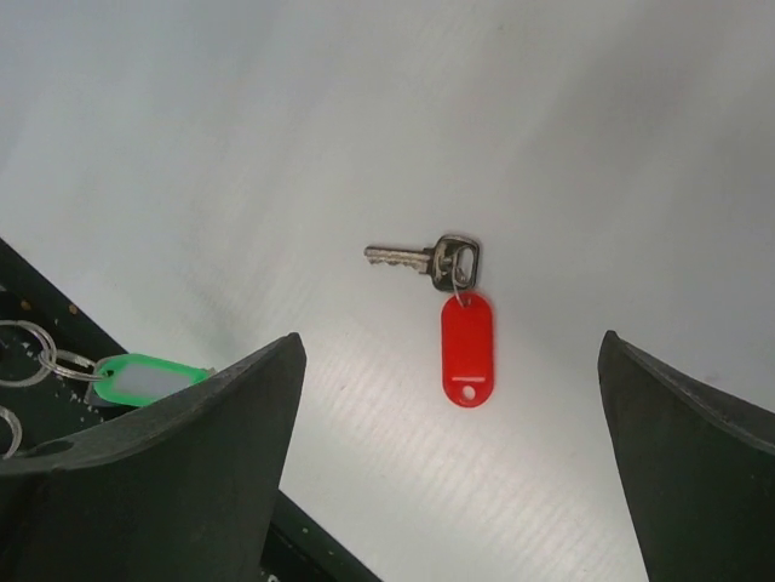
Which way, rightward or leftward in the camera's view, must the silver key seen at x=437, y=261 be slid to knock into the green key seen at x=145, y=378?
leftward
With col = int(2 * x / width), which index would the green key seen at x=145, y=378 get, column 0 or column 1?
column 0
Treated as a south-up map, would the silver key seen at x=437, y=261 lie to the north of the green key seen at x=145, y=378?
no
